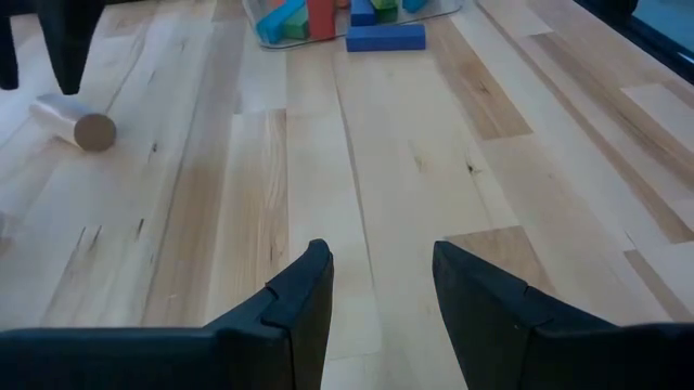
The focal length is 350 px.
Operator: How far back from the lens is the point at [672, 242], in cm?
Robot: 18.7 centimetres
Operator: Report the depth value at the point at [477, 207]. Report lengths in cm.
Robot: 21.2 centimetres
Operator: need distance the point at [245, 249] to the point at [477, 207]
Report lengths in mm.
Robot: 140 millimetres
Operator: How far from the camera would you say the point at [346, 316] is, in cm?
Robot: 17.4 centimetres
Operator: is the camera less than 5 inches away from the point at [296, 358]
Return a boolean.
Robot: true
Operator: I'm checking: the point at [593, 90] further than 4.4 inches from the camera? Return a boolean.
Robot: true
